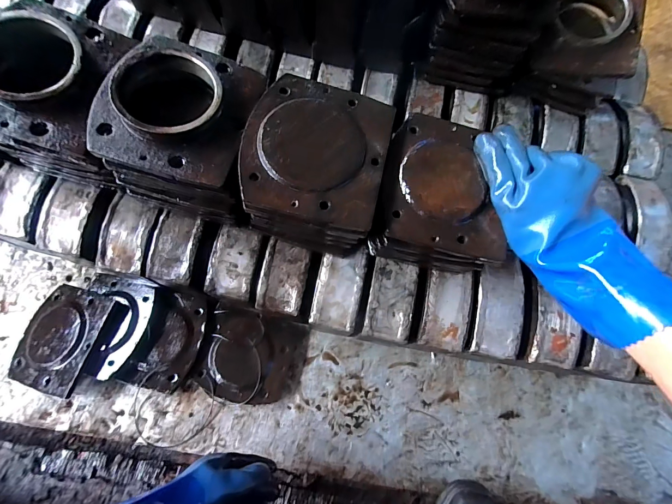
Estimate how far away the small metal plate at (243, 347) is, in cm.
54.8
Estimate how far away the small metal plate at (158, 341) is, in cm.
53.5
